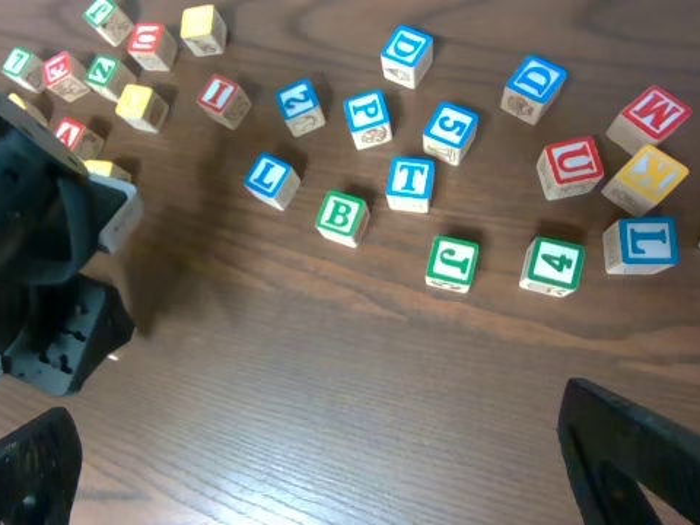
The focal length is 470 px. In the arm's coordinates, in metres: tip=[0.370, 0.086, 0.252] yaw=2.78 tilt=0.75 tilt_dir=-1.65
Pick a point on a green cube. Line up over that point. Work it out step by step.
Green cube: pixel (551, 269)
Where the gripper would land: (393, 408)
Offset right in the picture: about 0.107 m
Offset up in the picture: about 0.087 m
Picture right, in the arm's axes = (cos(yaw), sin(yaw)) = (cos(2.78), sin(2.78)) = (-0.935, 0.354)
Picture up, in the arm's axes = (-sin(yaw), cos(yaw)) = (-0.354, -0.935)
Move = offset right * picture right + offset up * picture up = 0.107 * (-0.935, 0.354) + 0.087 * (-0.354, -0.935) = (-0.131, -0.043) m
New position = tip + move = (0.370, 0.086) + (-0.131, -0.043) = (0.239, 0.043) m
Distance to move = sqrt((-0.131)^2 + (-0.043)^2) = 0.138 m
Lined up before the move (within 0.02 m)? 0.138 >= 0.02, so no
